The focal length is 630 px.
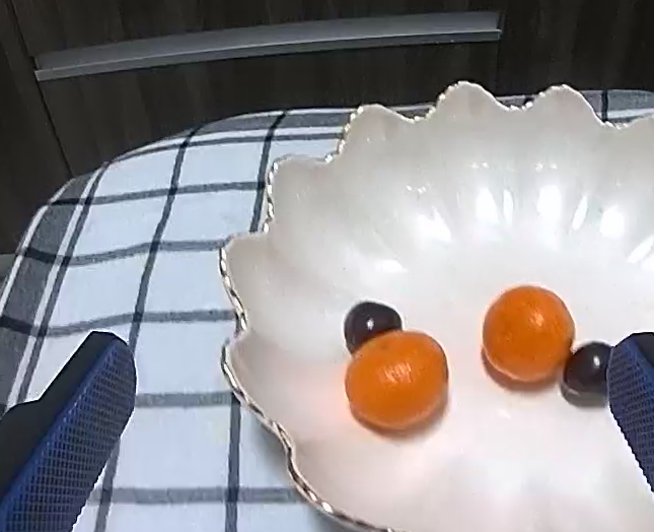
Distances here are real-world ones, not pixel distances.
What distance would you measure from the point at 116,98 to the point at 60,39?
10.7 centimetres

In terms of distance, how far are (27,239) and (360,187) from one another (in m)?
0.224

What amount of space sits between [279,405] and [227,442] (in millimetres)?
57

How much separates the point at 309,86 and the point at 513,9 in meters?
0.265

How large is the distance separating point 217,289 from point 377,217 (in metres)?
0.100

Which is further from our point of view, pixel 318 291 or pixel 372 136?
pixel 372 136

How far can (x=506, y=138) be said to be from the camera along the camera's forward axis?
0.357 m

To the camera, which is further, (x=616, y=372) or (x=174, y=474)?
(x=174, y=474)

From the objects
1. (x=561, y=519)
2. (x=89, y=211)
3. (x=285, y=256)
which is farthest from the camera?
(x=89, y=211)

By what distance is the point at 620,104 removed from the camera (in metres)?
0.436

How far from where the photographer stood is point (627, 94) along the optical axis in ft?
1.446

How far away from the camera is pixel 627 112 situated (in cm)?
43.0

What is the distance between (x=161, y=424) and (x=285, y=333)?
7.9 cm

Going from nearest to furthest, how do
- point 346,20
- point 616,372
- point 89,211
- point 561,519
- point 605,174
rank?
point 616,372 < point 561,519 < point 605,174 < point 89,211 < point 346,20

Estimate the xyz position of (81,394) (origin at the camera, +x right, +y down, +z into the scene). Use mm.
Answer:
(-39, 22, 94)

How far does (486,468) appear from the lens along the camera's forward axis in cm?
26.3

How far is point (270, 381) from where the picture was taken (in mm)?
258

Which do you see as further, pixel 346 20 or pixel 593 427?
pixel 346 20

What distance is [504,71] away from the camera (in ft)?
2.397

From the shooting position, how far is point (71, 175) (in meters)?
0.835

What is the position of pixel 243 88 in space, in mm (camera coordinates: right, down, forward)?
(-104, -215, 741)

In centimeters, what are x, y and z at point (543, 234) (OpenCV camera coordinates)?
(12.9, -1.7, 35.7)

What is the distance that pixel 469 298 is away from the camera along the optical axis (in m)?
0.335
